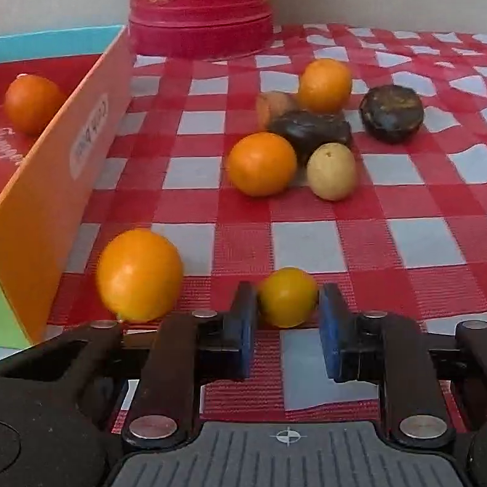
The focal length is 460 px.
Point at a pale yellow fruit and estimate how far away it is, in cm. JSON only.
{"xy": [332, 171], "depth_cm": 21.8}
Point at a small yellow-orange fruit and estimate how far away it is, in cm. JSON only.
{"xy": [287, 295], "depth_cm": 14.2}
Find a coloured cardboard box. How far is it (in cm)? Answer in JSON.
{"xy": [43, 202], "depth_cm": 15.8}
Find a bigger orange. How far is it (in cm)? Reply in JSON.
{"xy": [140, 274], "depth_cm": 15.2}
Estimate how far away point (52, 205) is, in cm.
16.8
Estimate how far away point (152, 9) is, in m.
0.39
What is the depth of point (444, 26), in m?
0.56
